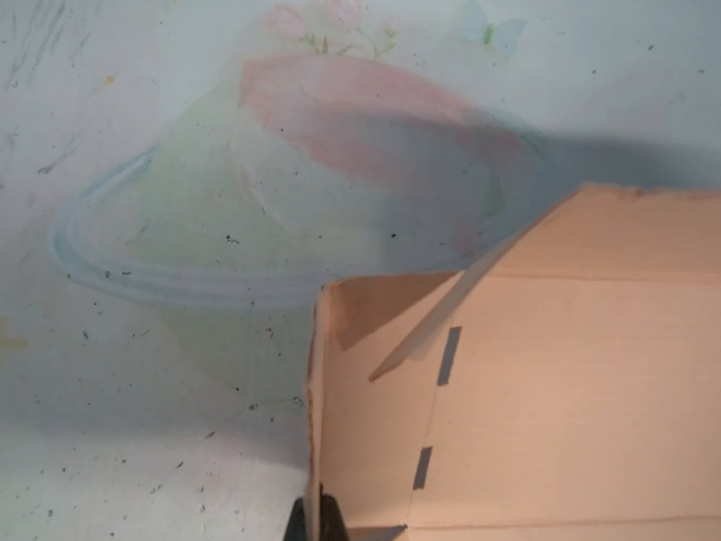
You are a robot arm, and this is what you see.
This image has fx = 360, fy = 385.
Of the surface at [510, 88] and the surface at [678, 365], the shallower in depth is the surface at [678, 365].
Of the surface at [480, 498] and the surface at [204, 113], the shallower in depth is the surface at [480, 498].
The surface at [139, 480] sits 14 centimetres from the camera.
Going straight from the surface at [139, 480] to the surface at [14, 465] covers 6 centimetres.
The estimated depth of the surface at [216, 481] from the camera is 15 centimetres.
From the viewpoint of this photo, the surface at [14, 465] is 13 centimetres away.
